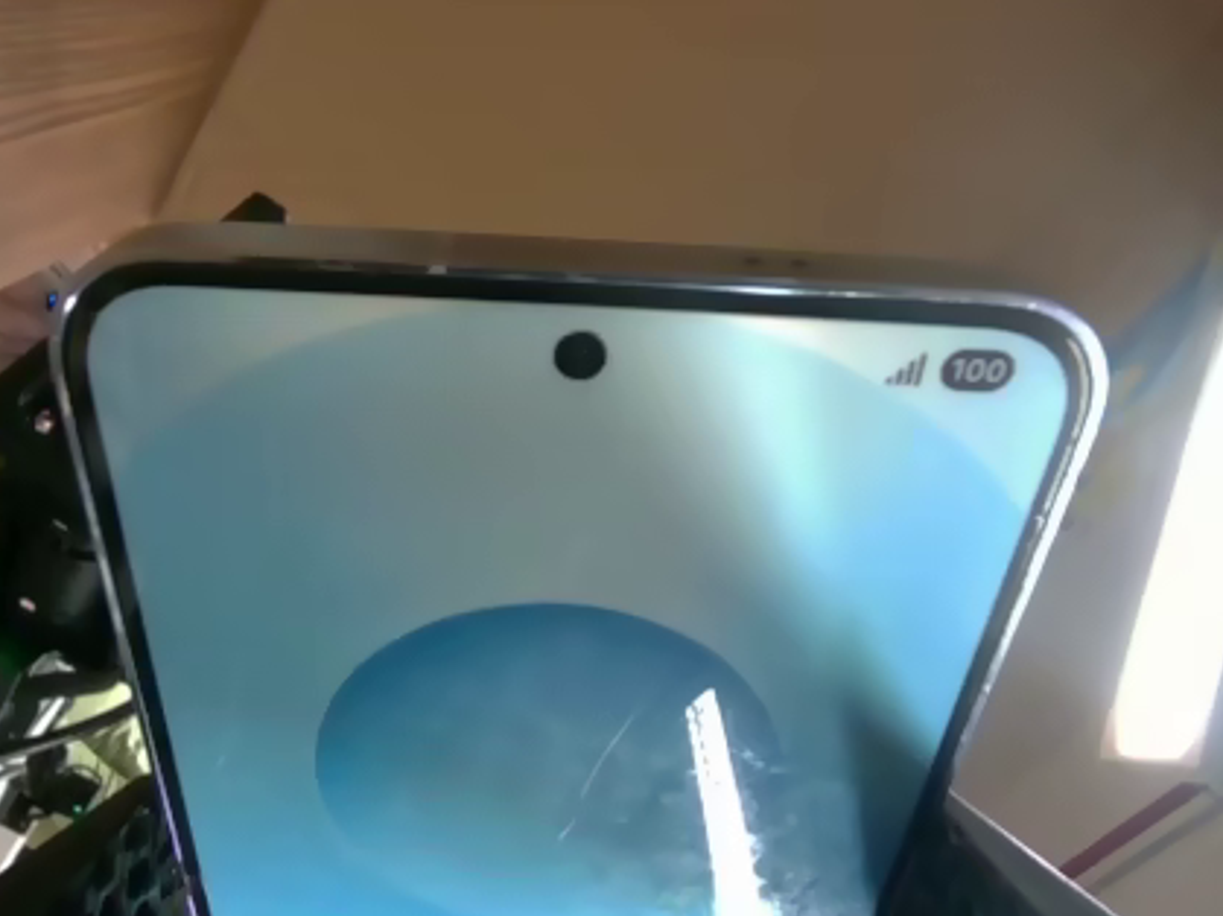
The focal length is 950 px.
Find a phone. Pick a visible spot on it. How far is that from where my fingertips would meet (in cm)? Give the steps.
Where the fingertips would meet: pixel (531, 825), depth ≈ 9.5 cm
Phone: pixel (576, 514), depth ≈ 7.1 cm
Forward = object depth - fingertip depth = 7.1 - 9.5 = -2.4 cm
Right of the fingertips ≈ 0.4 cm
Down from the fingertips ≈ -3.2 cm
Total distance = √(forward² + right² + down²) = √((-2.4)² + 0.4² + (-3.2)²) = 4.0 cm
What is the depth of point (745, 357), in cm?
6.5
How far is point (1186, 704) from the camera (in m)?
1.703
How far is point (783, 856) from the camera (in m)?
0.088
